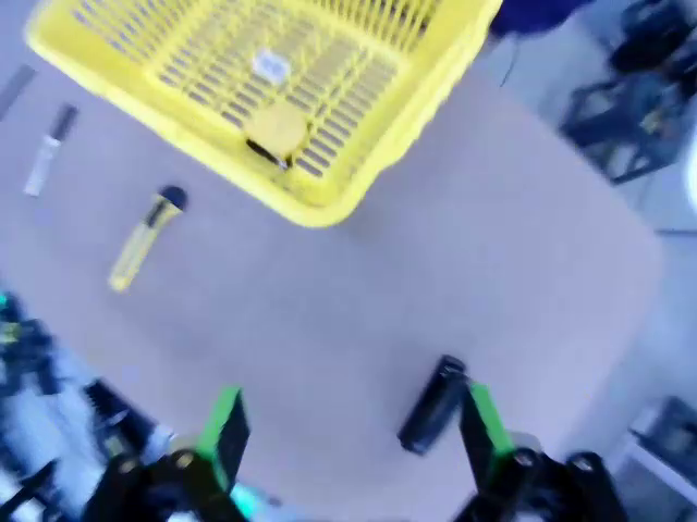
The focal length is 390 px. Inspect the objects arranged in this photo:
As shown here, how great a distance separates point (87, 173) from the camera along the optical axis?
0.417m

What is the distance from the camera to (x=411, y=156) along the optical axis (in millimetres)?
427

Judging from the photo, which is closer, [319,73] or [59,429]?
[319,73]

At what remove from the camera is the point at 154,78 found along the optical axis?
404 mm

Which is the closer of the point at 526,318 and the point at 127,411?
the point at 526,318

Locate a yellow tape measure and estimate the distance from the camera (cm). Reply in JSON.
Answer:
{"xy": [273, 132], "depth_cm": 39.3}

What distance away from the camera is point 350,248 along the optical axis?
43.5 centimetres

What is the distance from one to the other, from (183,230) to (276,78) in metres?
0.204

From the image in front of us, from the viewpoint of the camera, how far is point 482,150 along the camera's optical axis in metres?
0.429

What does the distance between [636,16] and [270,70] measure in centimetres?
193.8

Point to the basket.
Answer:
[316, 201]

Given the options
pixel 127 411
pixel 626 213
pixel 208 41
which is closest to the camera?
pixel 208 41

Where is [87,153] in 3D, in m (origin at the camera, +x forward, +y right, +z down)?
(0.415, -0.336, -0.150)

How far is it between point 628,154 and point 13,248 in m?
1.918

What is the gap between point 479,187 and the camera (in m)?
0.432

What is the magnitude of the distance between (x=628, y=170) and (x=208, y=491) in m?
1.670

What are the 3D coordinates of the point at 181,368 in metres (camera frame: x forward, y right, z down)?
(0.441, -0.204, 0.119)

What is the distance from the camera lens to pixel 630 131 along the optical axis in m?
0.950

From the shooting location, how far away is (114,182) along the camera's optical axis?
0.419 m
